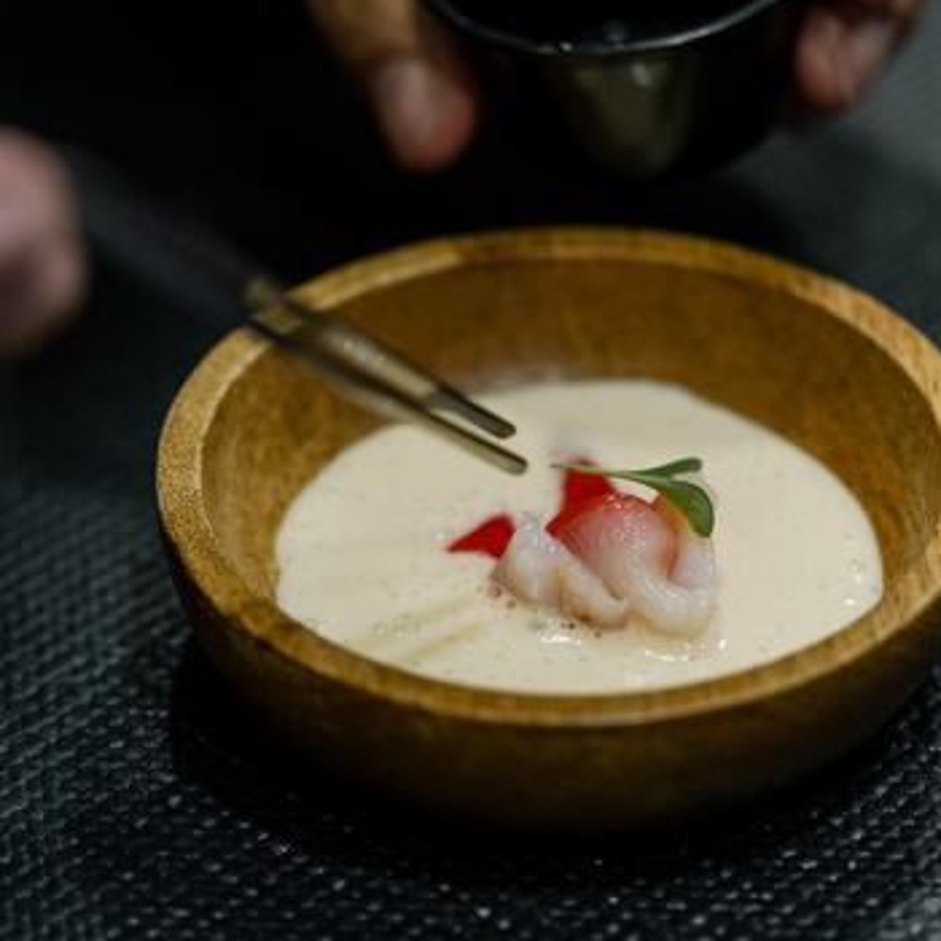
The vector from the surface at (52, 678) to the white seafood piece at (649, 560) has a length of 3.9 inches.
The metal tweezers at (272, 307) and the green leaf garnish at (665, 487) sit about 3.0 inches from each other.
The actual distance between the surface at (227, 4) and the surface at (186, 264) is close to 4.4 inches.
In this image, the depth of the green leaf garnish at (665, 487) is roughly 17.6 inches.
The depth of the white seafood piece at (649, 560) is 17.5 inches.
